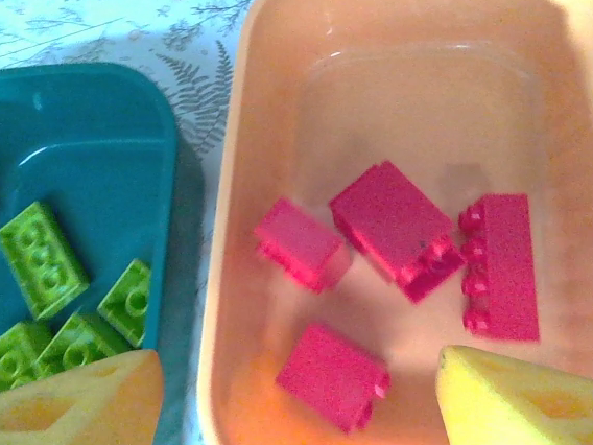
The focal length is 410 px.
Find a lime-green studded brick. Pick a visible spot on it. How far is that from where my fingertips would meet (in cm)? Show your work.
Where the fingertips would meet: at (299, 369), depth ≈ 9.3 cm
Lime-green studded brick: at (51, 277), depth ≈ 23.6 cm
Ahead = object depth - fingertip depth = 23.6 - 9.3 = 14.3 cm
Right of the fingertips ≈ -14.3 cm
Down from the fingertips ≈ 0.1 cm
Distance = √(ahead² + right² + down²) = √(14.3² + (-14.3)² + 0.1²) = 20.2 cm
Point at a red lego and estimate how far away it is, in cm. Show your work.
Position in the image: (329, 371)
Opposite edges: (292, 352), (373, 402)
Size in pixels = √((373 - 292)² + (402 - 352)²) = 95 px
Real size ≈ 4.0 cm
Distance from the camera = focal length × real size / size in pixels = 410 × 4.0 / 95 = 17.3 cm
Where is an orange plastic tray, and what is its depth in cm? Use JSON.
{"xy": [475, 75], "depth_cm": 22.5}
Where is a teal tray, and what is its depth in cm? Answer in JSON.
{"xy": [78, 138], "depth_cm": 25.8}
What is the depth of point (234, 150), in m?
0.174
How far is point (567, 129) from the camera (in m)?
0.191
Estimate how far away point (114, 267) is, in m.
0.241
